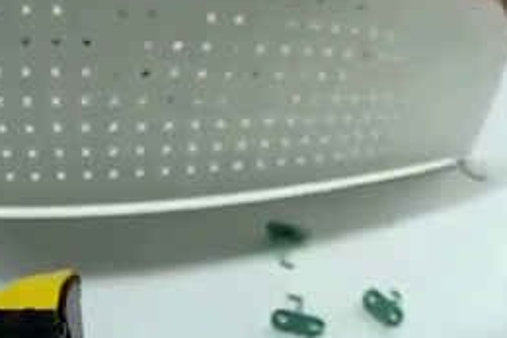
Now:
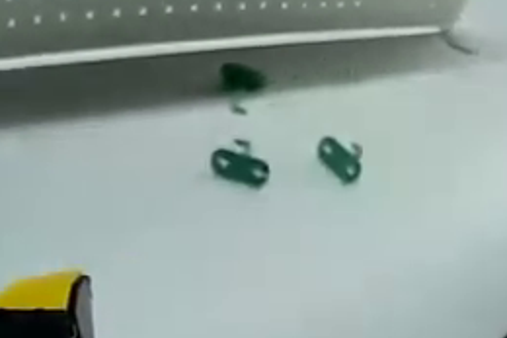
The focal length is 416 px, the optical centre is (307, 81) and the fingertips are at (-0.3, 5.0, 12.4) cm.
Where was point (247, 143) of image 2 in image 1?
[300, 299]
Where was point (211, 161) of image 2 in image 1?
[270, 320]
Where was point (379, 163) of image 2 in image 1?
[418, 305]
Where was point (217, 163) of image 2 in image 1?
[276, 321]
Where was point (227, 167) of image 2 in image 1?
[284, 324]
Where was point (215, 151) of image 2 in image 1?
[274, 311]
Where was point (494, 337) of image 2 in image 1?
out of view
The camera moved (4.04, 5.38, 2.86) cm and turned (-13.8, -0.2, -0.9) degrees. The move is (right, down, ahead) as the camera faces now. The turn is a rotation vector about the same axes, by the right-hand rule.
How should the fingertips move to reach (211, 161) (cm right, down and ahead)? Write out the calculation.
Same point in image 1: (270, 320)
Lens distortion: large, but it has little effect on this depth
Corrected for the turn = (270, 320) rotated by (13.8, 0.2, 0.9) degrees = (272, 200)
Disparity in x = 272 - 211 = 61 px
Pixels from centre = 272 - 307 = -35 px
Depth = (focal length × move right - pixels from centre × move ahead) / disparity = (416 × 4.04 - (-35) × 2.86) / 61 = (1680.64 - (-100.1)) / 61 = 1780.74 / 61 = 29.2 cm
Right of the camera ≈ -6.9 cm
Down from the camera ≈ 5.8 cm
From the fingertips = (right, down, depth) - fingertips = (-6.9, 5.8, 29.2) - (-0.3, 5.0, 12.4) = (-6.6, 0.8, 16.8) cm
Between the fingers? no
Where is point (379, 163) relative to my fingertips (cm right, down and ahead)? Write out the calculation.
Same point in image 1: (418, 305)
Lens distortion: too large to triangulate
Depth ≈ 35.5 cm
Right of the camera ≈ 6.3 cm
Down from the camera ≈ 7.1 cm
From the fingertips = (right, down, depth) - fingertips = (6.3, 7.1, 35.5) - (-0.3, 5.0, 12.4) = (6.6, 2.1, 23.1) cm
Between the fingers? no
